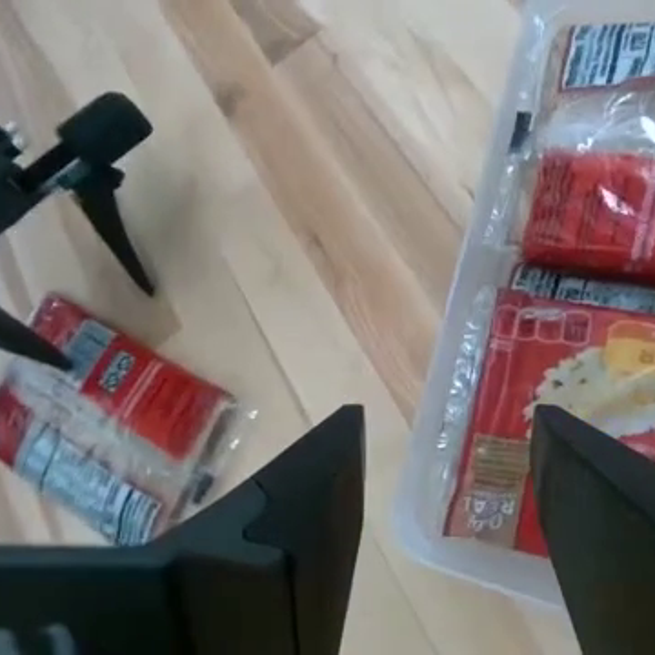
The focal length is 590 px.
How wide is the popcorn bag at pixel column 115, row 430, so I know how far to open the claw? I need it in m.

0.10 m or so.

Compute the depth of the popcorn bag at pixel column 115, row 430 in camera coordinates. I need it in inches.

Approximately 13 in.

